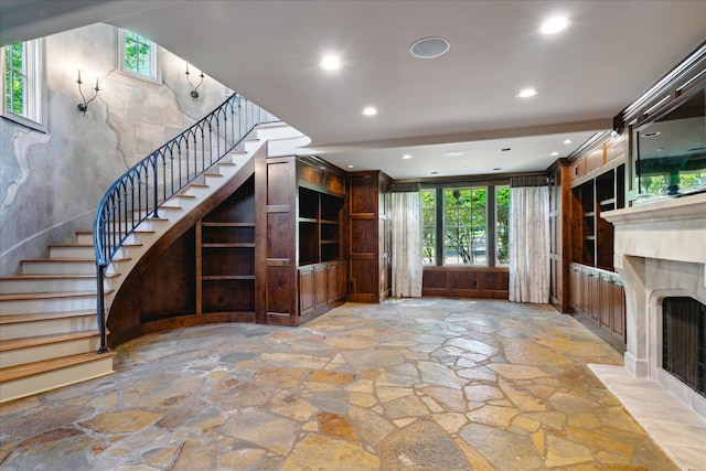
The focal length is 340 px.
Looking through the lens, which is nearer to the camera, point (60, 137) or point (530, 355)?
point (530, 355)

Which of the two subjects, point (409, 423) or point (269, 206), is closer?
point (409, 423)

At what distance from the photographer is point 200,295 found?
5246 millimetres

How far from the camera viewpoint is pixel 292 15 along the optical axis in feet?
6.64

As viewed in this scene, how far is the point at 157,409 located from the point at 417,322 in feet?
11.7

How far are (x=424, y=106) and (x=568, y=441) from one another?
118 inches

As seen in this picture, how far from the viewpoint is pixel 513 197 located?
6684 mm

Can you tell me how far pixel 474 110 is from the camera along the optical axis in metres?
3.60

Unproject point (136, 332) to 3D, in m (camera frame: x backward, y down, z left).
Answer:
(-4.47, 1.26, 2.82)

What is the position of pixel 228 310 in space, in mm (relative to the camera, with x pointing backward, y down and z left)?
(-5430, 1185, 1960)

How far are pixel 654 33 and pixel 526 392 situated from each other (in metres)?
2.75

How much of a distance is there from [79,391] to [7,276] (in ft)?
6.90

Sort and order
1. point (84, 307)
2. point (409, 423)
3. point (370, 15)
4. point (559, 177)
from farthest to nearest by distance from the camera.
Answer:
point (559, 177) > point (84, 307) > point (409, 423) > point (370, 15)

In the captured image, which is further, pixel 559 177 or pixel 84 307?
pixel 559 177

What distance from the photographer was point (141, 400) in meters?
2.74

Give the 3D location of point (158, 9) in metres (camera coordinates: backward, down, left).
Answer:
(-1.94, -1.28, 1.10)

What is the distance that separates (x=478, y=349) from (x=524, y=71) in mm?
2889

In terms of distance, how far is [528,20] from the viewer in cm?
207

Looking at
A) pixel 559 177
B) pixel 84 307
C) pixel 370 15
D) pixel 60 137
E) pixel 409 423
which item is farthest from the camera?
pixel 559 177

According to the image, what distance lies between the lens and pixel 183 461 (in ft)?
6.53

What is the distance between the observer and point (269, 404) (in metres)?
2.68

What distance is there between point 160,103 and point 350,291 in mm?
4741

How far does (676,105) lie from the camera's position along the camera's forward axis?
2.70m
